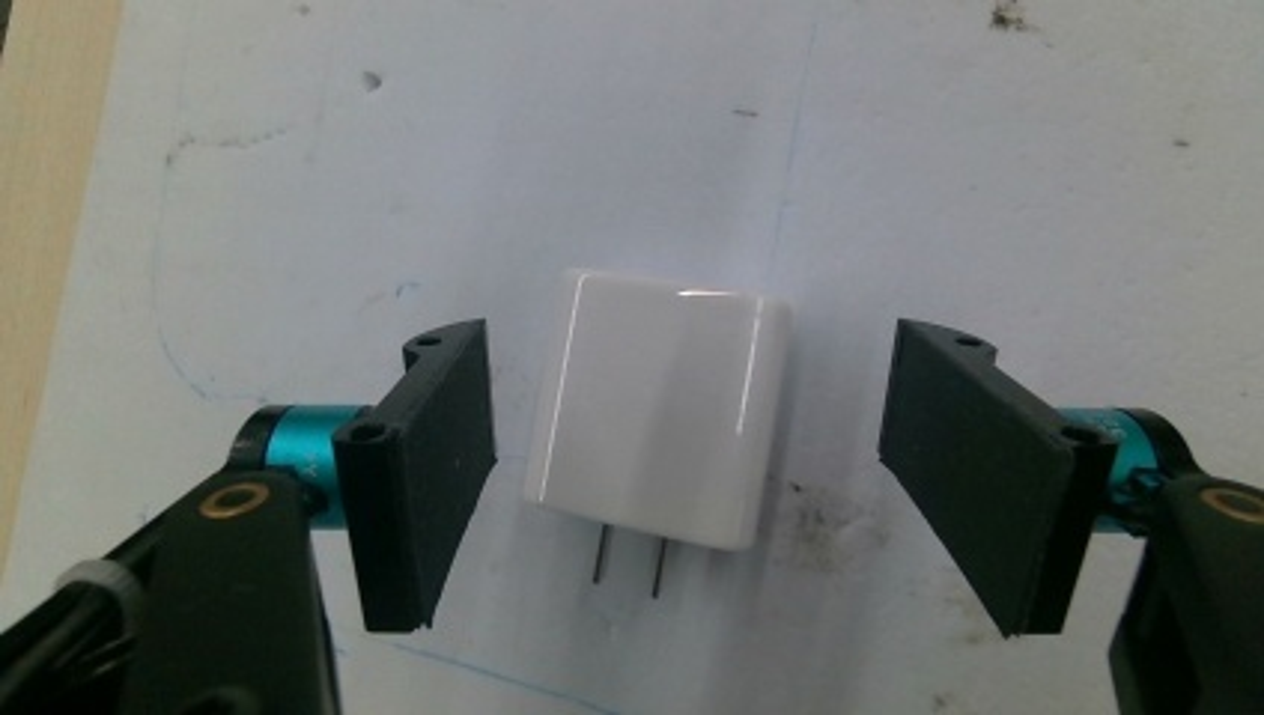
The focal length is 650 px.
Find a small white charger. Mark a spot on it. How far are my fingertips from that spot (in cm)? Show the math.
Where the fingertips would meet: pixel (691, 393), depth ≈ 11.2 cm
Small white charger: pixel (663, 406), depth ≈ 12.6 cm
Ahead = object depth - fingertip depth = 12.6 - 11.2 = 1.4 cm
Right of the fingertips ≈ -0.4 cm
Down from the fingertips ≈ 0.3 cm
Straight-line distance = sqrt(ahead^2 + right^2 + down^2) = sqrt(1.4^2 + (-0.4)^2 + 0.3^2) = 1.5 cm
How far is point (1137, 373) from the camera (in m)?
0.131
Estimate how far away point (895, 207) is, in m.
0.143
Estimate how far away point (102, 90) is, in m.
0.196
